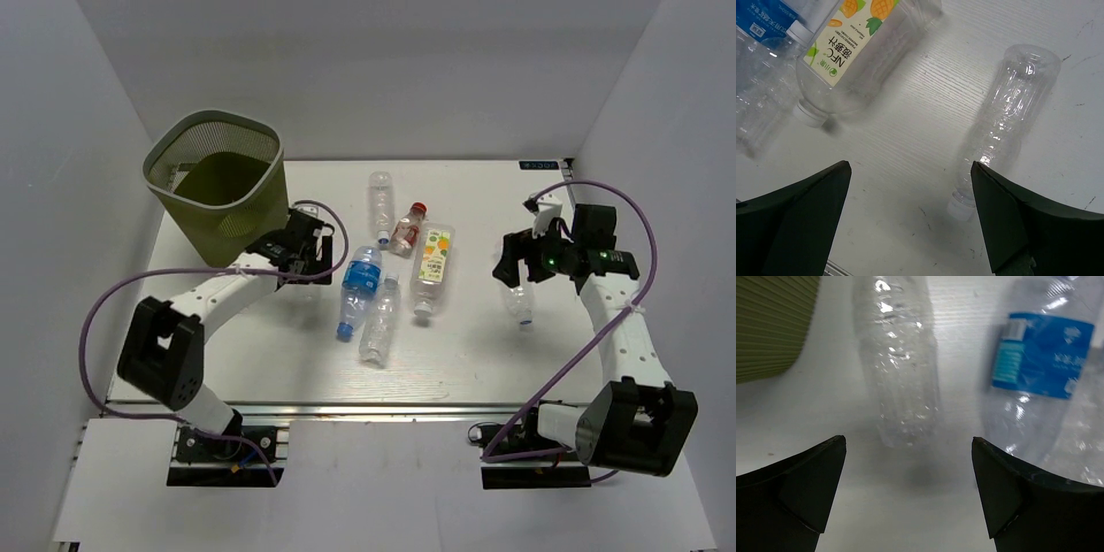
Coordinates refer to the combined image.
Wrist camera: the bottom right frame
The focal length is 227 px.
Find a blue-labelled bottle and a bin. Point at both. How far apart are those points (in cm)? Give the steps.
Blue-labelled bottle: at (1040, 356), depth ≈ 18.2 cm
Bin: at (767, 322), depth ≈ 15.2 cm
Offset in the image plane ≈ 20.4 cm
Depth offset = 18.2 − 15.2 = 3.0 cm
Straight-line distance = √(offset in the image plane² + depth offset²) = √(20.4² + 3.0²) = 20.6 cm
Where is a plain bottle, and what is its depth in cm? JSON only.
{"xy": [900, 362], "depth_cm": 22.9}
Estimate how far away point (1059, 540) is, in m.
0.061
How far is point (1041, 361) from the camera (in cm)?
18.3
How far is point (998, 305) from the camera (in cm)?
21.6
